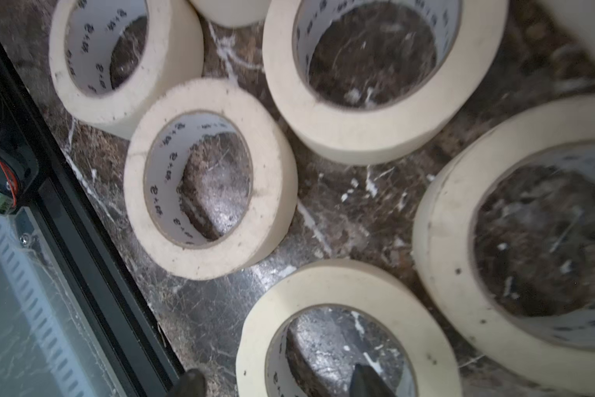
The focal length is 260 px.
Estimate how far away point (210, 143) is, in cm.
20.0
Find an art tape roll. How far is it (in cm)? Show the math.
Position in the image: (89, 23)
Endpoints: (50, 69), (201, 69)
Apparent size = 201 − 50 = 151 px
True size ≈ 11.7 cm
Distance from the camera = focal length × true size ÷ apparent size = 260 × 11.7 ÷ 151 = 20.1 cm
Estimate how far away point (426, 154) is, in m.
0.15
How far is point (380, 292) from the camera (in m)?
0.13
